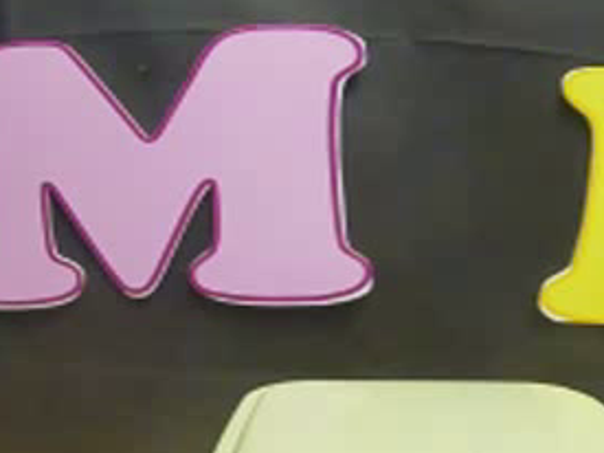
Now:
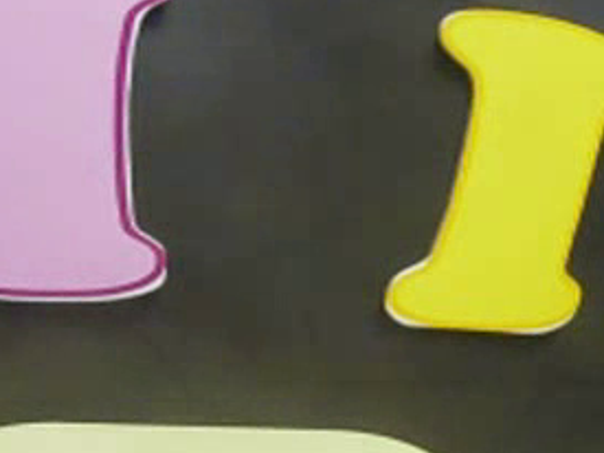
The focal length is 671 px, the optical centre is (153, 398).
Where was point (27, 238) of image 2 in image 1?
[265, 256]
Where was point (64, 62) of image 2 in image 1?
[289, 119]
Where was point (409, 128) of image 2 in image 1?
[545, 163]
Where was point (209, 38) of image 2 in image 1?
[389, 96]
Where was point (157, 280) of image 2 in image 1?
[365, 287]
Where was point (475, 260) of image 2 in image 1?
out of view
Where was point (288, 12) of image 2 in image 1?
[448, 78]
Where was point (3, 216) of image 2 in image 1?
[246, 239]
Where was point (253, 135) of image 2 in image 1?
[433, 174]
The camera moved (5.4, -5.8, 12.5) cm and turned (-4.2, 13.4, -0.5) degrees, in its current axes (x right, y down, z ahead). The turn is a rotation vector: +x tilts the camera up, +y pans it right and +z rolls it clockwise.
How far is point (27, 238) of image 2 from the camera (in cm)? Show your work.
In image 1: (265, 256)
Lens distortion: too large to triangulate
Depth ≈ 41.8 cm
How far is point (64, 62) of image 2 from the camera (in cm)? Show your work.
In image 1: (289, 119)
Lens distortion: too large to triangulate
Depth ≈ 35.0 cm
